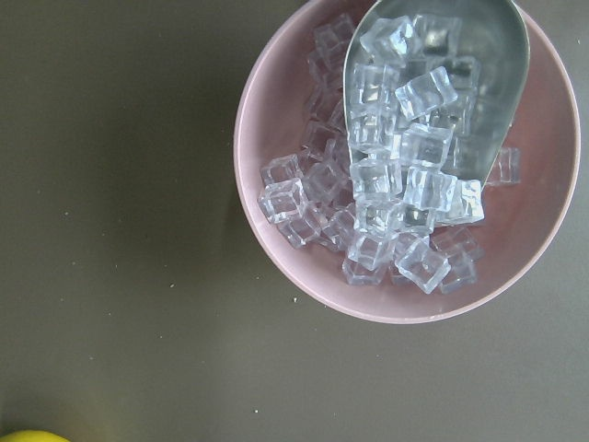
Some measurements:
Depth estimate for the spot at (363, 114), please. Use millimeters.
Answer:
242 mm
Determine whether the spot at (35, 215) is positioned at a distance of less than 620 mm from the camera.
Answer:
Yep
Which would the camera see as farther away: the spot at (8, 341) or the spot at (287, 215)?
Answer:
The spot at (8, 341)
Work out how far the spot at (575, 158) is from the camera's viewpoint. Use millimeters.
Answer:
248 mm
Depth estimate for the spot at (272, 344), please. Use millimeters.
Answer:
349 mm
